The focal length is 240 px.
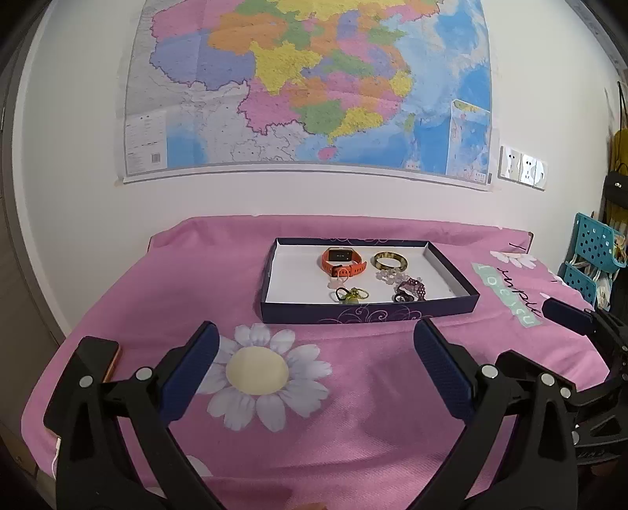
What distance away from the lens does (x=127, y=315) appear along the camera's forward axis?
0.823 feet

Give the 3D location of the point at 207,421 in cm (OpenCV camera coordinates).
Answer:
(-9.3, 14.4, 15.3)

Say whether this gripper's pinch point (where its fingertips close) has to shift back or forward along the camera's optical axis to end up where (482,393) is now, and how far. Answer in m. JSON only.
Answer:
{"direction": "back", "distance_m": 0.077}

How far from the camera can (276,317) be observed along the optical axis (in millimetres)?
273

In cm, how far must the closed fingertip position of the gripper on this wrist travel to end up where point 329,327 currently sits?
15.7

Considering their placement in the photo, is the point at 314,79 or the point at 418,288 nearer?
the point at 418,288

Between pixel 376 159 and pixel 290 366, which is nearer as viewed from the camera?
pixel 290 366

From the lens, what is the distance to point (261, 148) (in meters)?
0.45

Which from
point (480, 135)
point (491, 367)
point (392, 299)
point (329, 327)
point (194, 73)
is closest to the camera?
point (491, 367)

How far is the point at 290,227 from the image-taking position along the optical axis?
0.50 meters

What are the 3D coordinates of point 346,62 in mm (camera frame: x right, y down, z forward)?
(61, -383, 369)

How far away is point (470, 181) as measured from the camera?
1.602ft

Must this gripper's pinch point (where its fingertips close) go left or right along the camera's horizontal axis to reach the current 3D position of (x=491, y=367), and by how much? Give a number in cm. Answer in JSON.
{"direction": "right", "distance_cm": 6.3}

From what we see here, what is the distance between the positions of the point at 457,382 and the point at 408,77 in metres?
0.54

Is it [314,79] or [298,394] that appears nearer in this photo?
[298,394]

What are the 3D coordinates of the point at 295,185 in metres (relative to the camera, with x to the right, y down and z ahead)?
(-0.042, -0.140, 0.487)

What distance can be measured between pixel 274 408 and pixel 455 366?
0.17m

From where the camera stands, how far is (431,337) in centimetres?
9.0

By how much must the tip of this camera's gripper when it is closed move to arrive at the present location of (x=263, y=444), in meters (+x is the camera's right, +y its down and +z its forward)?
(-0.041, 0.117, 0.013)

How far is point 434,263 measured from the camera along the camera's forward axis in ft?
1.36

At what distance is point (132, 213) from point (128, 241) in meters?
0.09

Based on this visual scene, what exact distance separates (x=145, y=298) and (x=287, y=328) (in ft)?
0.73

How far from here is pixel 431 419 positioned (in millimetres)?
161

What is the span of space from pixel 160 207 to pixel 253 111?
1.026 ft

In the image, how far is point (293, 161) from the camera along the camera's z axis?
18.26 inches

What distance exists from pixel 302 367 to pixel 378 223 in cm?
36.7

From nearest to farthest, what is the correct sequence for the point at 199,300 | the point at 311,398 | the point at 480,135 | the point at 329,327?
the point at 311,398, the point at 329,327, the point at 199,300, the point at 480,135
